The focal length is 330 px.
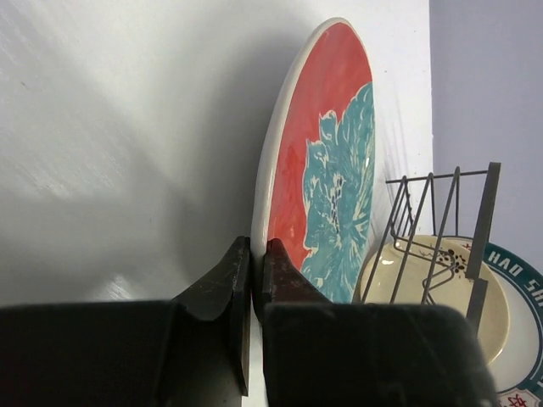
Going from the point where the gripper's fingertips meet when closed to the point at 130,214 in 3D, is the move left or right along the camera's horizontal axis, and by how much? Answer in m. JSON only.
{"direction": "left", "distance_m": 0.049}

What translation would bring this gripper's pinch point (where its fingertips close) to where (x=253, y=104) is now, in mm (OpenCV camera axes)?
(-5, -71, 25)

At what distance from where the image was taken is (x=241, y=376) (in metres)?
0.095

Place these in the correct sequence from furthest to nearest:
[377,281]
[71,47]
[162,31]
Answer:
1. [377,281]
2. [162,31]
3. [71,47]

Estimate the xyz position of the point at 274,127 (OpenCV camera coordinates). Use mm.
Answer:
(0, -31, 126)

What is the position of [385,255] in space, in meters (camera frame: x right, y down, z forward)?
(0.128, 0.054, 0.380)

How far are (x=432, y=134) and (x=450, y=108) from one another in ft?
0.219

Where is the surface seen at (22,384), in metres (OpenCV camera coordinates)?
(-0.022, 0.016, 0.029)

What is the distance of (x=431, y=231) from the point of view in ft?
2.477

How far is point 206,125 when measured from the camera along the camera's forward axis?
15.0cm

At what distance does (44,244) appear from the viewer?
103 millimetres

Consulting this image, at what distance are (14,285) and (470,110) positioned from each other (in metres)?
0.675

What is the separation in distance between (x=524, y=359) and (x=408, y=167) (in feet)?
0.884

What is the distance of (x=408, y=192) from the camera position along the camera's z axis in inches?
19.69

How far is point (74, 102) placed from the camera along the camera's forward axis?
104 mm

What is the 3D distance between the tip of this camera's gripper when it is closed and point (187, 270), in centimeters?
3.7

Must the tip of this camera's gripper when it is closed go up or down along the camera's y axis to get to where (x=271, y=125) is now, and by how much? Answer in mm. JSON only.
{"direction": "up", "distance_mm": 48}

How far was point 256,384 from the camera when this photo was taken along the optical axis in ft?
0.704

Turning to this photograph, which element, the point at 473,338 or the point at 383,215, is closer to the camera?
the point at 473,338

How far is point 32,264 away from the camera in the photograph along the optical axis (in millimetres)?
101

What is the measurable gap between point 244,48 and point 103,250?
4.51 inches

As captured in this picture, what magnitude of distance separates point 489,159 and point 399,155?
12.63 inches

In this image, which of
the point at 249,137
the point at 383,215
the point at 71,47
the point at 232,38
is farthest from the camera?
the point at 383,215

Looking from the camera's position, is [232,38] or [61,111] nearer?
[61,111]

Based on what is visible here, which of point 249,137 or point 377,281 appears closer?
point 249,137

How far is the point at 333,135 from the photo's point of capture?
0.718 ft

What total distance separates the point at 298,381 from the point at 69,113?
0.357ft
